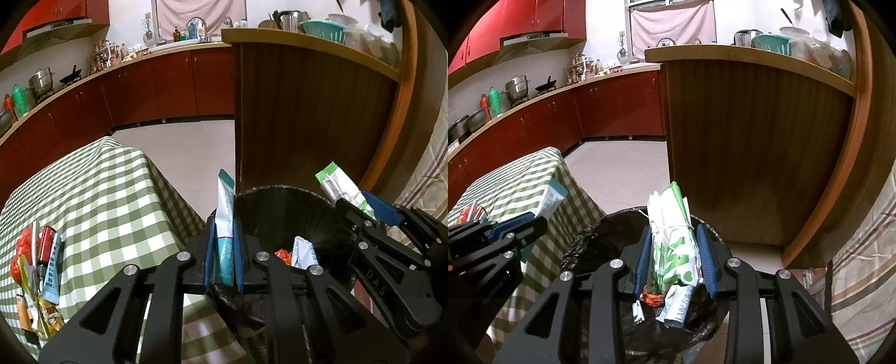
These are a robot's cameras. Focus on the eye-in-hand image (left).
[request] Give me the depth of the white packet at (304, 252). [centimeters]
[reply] About 25.0 centimeters.
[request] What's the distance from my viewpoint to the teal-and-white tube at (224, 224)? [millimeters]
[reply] It's roughly 112 millimeters from the lens.
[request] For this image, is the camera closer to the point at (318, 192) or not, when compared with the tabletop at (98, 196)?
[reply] Nope
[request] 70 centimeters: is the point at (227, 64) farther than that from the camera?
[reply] Yep
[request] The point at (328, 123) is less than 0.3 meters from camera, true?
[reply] Nope
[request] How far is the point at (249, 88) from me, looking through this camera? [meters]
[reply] 0.406 meters from the camera.
